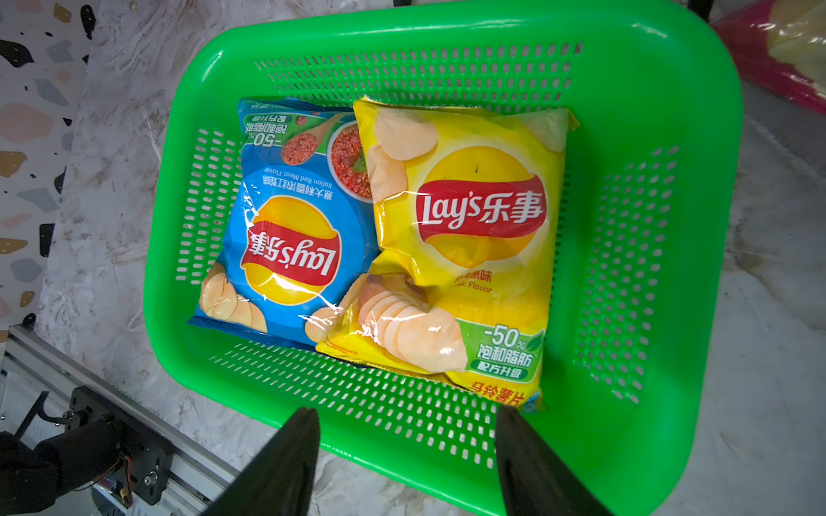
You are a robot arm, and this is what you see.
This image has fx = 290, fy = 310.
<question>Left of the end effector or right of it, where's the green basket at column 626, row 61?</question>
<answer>right</answer>
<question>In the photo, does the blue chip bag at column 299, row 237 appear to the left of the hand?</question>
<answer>yes</answer>
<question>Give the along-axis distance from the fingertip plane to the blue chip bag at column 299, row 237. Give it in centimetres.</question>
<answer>14.0</answer>
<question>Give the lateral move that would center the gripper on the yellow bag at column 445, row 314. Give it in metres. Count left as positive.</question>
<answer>-0.022</answer>
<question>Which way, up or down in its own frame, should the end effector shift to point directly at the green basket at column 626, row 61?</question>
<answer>up</answer>
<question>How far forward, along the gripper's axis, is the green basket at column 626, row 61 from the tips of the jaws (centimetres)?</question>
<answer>12.4</answer>
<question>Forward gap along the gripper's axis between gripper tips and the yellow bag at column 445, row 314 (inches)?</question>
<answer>3.1</answer>
